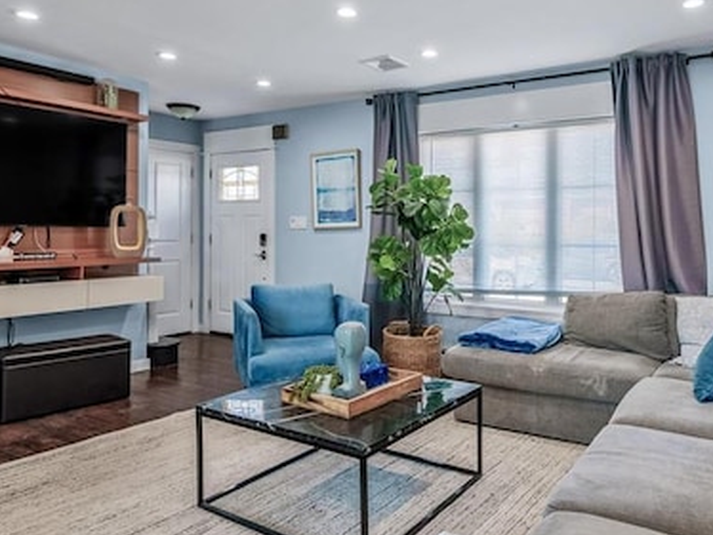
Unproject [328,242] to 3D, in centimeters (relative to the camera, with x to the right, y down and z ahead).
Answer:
(-25, -26, 581)

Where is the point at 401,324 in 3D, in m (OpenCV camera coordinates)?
(0.38, 0.46, 4.64)

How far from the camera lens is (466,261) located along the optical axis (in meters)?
4.94

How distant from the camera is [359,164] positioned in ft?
18.0

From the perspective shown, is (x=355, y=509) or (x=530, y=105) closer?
(x=355, y=509)

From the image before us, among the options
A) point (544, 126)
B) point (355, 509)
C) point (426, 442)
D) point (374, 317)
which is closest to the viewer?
point (355, 509)

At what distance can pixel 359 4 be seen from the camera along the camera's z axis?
316cm

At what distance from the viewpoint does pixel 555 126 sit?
437 cm

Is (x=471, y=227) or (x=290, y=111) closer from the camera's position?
(x=471, y=227)

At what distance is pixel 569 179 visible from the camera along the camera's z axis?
14.2 feet

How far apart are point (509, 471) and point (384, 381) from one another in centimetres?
82

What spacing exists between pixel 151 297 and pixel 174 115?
7.07 ft

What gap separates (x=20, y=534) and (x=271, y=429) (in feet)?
3.68

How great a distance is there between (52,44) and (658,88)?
4.27 meters

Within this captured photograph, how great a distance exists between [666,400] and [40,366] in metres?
3.84

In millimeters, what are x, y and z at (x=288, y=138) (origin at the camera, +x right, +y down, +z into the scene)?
(-685, -1379, 6044)

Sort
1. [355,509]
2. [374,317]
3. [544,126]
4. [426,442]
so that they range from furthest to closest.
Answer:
1. [374,317]
2. [544,126]
3. [426,442]
4. [355,509]

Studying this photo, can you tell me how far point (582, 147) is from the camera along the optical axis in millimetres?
4244

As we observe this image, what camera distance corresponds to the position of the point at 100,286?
15.0ft

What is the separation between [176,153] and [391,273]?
3.36 meters

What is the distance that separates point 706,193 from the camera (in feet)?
12.2

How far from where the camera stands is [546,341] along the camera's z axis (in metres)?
3.60

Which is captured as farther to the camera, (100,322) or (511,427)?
(100,322)
